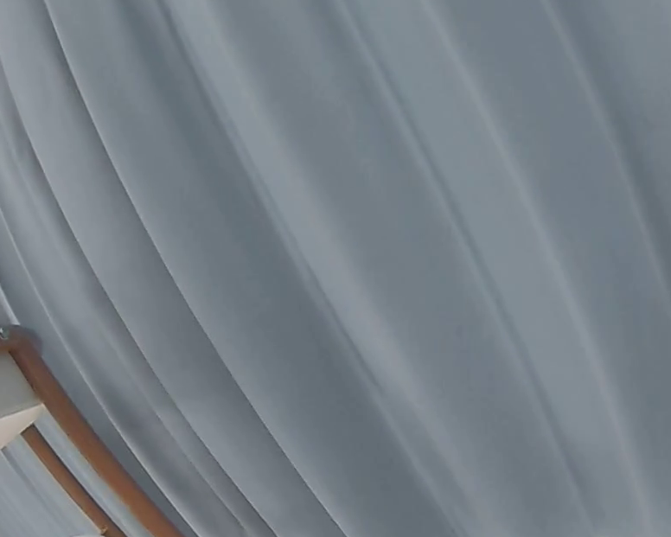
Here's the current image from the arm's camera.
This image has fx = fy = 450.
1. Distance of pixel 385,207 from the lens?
0.457 meters.
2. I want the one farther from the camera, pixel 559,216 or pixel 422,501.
Pixel 422,501.
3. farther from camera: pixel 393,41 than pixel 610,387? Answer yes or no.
Yes.
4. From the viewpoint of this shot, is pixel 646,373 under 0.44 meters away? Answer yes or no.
Yes.
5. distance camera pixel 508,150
0.331 meters.
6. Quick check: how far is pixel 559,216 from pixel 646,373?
0.170 meters.
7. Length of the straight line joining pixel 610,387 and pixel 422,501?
0.366 meters.
